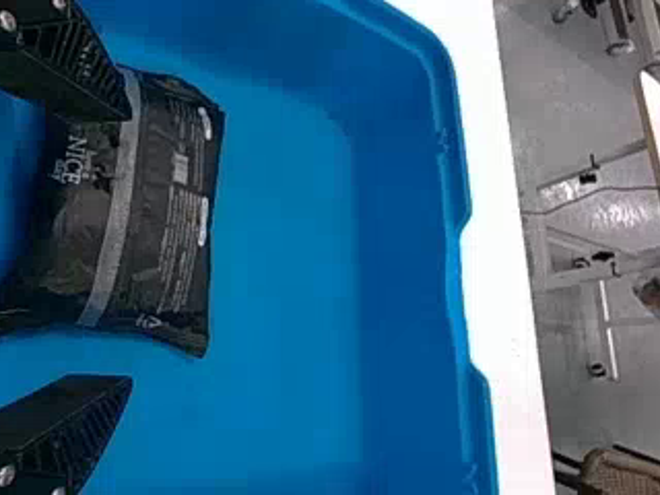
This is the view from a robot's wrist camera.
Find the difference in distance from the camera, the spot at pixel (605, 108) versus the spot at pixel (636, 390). Around 59 cm.
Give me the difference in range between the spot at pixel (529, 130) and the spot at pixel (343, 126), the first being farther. Around 185 cm.
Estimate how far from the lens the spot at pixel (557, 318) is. Around 191 cm.
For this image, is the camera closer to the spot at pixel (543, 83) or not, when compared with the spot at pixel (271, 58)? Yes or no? No.
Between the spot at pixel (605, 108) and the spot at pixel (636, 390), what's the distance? Around 161 cm.
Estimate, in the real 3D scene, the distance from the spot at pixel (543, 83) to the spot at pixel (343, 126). Around 241 cm.
